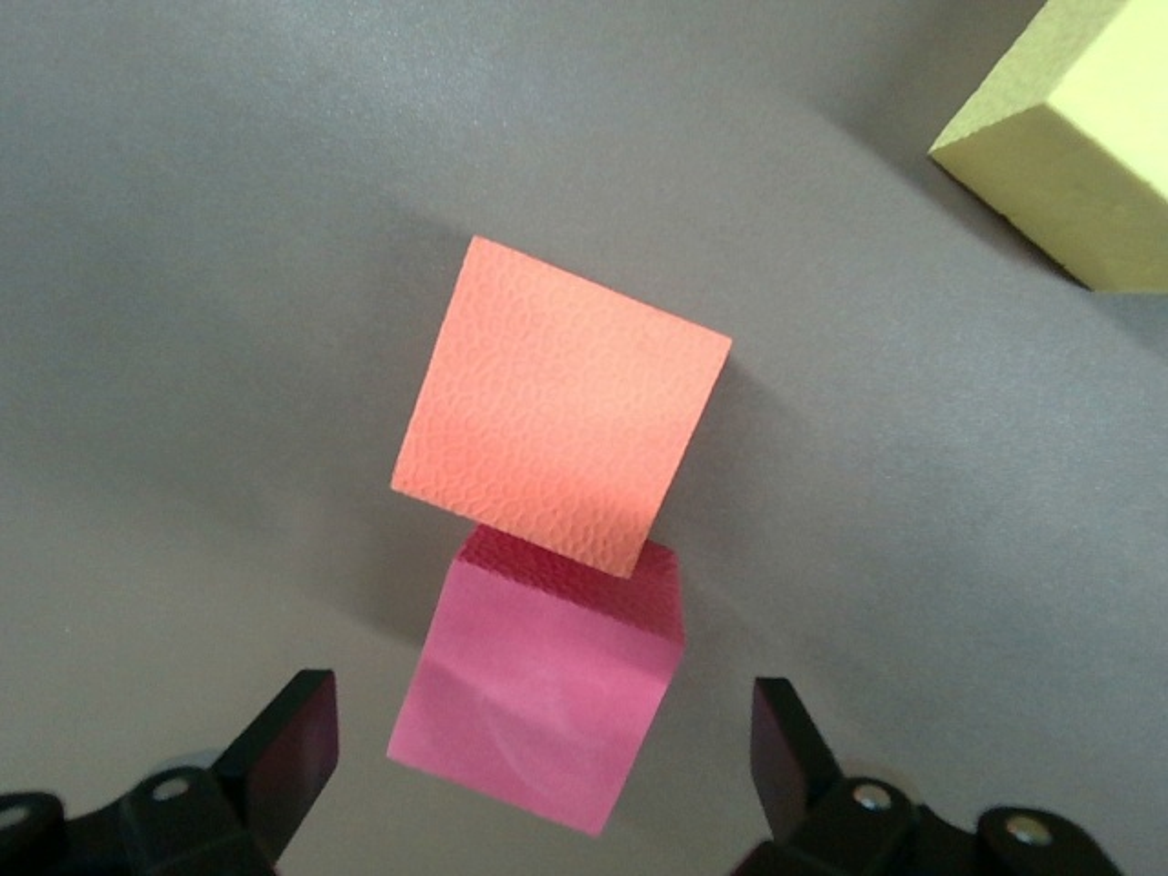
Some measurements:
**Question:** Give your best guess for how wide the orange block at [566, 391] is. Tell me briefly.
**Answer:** For the orange block at [566, 391], the width is 5.8 centimetres.

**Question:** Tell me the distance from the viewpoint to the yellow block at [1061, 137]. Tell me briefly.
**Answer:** The depth of the yellow block at [1061, 137] is 14.6 centimetres.

